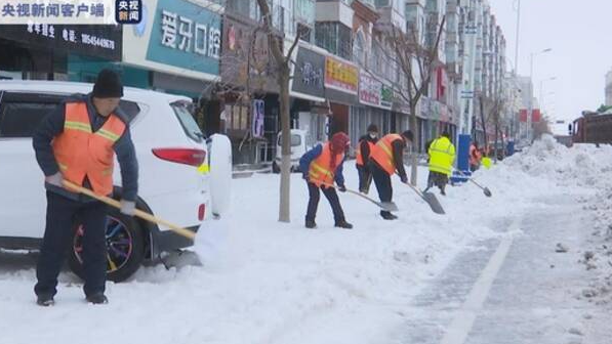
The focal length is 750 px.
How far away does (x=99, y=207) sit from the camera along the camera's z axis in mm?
5601

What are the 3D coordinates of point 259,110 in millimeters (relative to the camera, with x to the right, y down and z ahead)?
(-1679, -2257, 27107)

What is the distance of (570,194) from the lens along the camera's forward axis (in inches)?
797

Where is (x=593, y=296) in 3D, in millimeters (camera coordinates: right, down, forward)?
(2639, 1145, 6867)

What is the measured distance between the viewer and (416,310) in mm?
6436

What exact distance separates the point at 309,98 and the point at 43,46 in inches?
681

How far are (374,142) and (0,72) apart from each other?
7.65 metres

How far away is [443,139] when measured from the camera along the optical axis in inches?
691

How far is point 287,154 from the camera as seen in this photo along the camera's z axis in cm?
1135

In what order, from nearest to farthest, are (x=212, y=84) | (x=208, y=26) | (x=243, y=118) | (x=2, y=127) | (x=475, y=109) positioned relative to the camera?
1. (x=2, y=127)
2. (x=212, y=84)
3. (x=208, y=26)
4. (x=243, y=118)
5. (x=475, y=109)

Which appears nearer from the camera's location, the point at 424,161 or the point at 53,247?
the point at 53,247

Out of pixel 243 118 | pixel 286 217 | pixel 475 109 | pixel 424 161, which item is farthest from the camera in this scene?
pixel 475 109

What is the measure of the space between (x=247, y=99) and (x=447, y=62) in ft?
145

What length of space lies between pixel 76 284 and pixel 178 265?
1.09 meters

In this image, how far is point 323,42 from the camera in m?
32.5

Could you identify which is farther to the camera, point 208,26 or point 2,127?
point 208,26

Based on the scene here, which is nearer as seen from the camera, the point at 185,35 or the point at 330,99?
the point at 185,35

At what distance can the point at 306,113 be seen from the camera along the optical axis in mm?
32418

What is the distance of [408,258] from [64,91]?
13.9 ft

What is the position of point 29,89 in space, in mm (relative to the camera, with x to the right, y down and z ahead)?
(-2480, -740, 6660)

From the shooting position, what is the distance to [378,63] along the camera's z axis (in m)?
40.2

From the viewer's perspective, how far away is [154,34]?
58.0ft

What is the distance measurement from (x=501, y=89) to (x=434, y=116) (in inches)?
912
